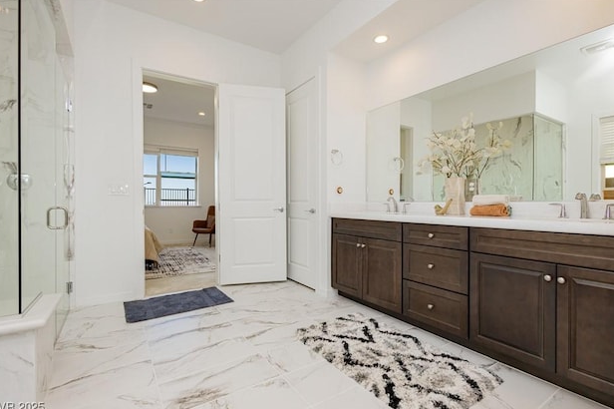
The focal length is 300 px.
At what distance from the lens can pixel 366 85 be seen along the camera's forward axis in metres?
3.33

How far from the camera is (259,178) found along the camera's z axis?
138 inches

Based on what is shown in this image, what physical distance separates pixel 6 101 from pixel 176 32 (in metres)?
2.16

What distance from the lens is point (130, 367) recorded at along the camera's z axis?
170 centimetres

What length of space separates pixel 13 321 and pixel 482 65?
10.3 ft

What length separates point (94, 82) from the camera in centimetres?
281

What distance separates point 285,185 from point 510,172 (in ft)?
7.29

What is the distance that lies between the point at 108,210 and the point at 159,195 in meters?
4.04

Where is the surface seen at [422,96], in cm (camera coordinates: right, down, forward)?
(104, -98, 276)

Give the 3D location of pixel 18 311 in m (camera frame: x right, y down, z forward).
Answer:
(-1.21, 0.45, 1.28)

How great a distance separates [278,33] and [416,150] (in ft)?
6.50

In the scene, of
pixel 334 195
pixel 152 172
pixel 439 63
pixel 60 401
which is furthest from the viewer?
pixel 152 172

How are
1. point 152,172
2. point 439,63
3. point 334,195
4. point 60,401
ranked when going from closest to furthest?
1. point 60,401
2. point 439,63
3. point 334,195
4. point 152,172

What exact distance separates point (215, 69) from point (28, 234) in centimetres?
255

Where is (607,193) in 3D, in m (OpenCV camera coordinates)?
(1.73, -0.07, 1.75)

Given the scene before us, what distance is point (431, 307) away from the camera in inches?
79.7

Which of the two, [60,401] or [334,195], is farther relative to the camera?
[334,195]

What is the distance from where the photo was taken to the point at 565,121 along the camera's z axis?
1.96 metres

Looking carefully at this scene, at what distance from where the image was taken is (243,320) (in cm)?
239

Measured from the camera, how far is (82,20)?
277 centimetres

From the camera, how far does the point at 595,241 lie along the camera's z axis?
1.33 m

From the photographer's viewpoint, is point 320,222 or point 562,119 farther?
point 320,222

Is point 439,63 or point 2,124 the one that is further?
point 439,63
